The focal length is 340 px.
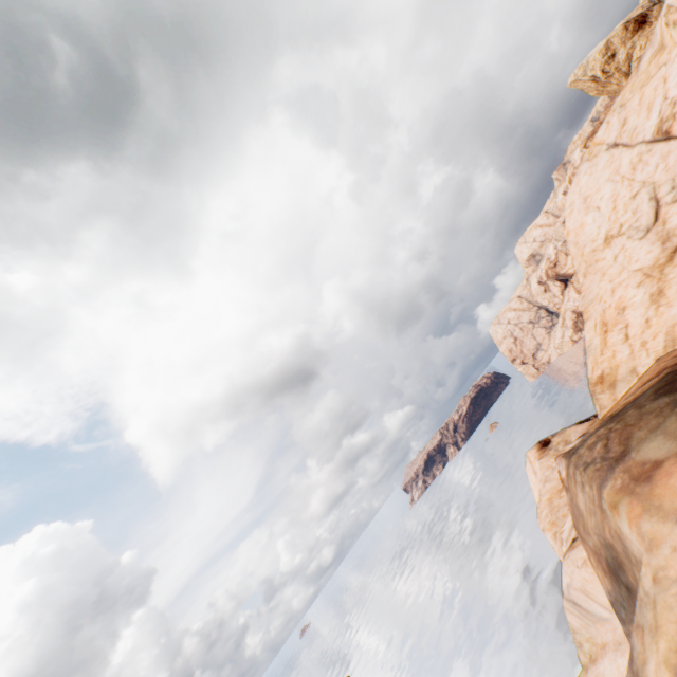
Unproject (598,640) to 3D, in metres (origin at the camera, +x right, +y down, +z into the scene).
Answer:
(7.96, 9.26, 10.38)

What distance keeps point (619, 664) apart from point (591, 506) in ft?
21.6

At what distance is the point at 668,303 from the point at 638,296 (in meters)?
0.96

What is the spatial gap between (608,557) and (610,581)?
588 millimetres

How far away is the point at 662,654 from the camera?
4145 mm

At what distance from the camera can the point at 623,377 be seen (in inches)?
475

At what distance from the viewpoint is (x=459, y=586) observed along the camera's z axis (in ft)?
242

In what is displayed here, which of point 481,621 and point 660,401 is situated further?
point 481,621

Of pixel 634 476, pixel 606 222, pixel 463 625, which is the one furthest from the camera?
pixel 463 625

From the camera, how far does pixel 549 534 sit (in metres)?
17.2

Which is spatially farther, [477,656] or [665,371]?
[477,656]

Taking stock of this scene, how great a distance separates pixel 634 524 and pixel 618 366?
900 centimetres

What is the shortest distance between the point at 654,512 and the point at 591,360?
9748 mm

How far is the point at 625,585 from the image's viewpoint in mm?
6027

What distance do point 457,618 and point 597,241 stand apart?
7825 centimetres

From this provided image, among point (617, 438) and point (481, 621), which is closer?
point (617, 438)

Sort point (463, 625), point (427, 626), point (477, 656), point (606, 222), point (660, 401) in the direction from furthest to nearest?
point (427, 626) > point (463, 625) > point (477, 656) > point (606, 222) > point (660, 401)

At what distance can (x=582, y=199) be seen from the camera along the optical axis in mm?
14961

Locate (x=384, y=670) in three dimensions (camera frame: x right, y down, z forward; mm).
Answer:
(10858, 78253, 79875)

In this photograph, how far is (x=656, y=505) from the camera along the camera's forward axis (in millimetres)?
5160

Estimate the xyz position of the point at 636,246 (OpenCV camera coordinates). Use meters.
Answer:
(10.84, -3.33, 12.33)

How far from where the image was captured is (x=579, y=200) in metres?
15.2

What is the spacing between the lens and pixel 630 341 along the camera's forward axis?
1197 centimetres
